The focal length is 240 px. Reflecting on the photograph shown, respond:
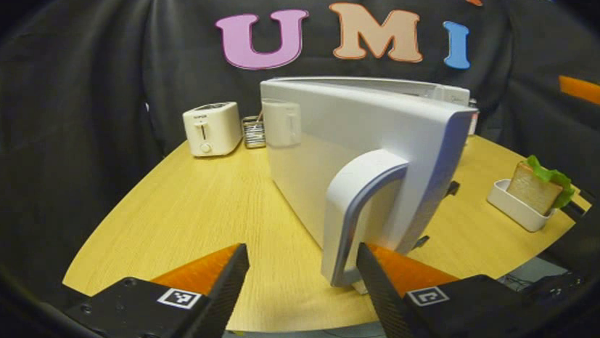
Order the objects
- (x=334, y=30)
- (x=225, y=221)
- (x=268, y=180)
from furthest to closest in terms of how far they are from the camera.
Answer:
(x=334, y=30) > (x=268, y=180) > (x=225, y=221)

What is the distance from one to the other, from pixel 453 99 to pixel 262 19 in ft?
2.144

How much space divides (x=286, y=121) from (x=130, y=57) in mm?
745

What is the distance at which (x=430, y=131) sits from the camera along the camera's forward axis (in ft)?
0.287

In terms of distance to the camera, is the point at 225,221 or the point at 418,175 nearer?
the point at 418,175

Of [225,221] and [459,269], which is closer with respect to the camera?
[459,269]

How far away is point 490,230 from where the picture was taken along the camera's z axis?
0.263 m

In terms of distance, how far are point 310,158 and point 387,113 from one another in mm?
119

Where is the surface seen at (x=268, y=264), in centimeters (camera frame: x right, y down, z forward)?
(-3.7, 12.8, 24.9)

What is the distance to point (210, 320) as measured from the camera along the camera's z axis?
0.224ft

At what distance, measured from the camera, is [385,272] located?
9.8 cm

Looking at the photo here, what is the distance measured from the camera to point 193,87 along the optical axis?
729mm

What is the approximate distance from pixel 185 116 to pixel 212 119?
0.249 feet

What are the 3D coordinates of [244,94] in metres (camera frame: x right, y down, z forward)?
(-0.198, -0.302, 0.768)

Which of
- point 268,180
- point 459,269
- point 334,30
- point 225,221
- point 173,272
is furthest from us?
point 334,30

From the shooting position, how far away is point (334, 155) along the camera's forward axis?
17.5cm

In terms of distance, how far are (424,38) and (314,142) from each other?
83.3cm

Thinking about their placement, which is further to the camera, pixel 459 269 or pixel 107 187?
pixel 107 187

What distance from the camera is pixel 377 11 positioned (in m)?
0.606

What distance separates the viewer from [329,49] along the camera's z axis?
69.3cm

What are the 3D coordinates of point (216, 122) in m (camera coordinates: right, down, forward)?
(-0.214, -0.134, 0.552)

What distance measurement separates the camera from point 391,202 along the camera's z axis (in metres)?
0.121

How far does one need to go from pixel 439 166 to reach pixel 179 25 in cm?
91.3
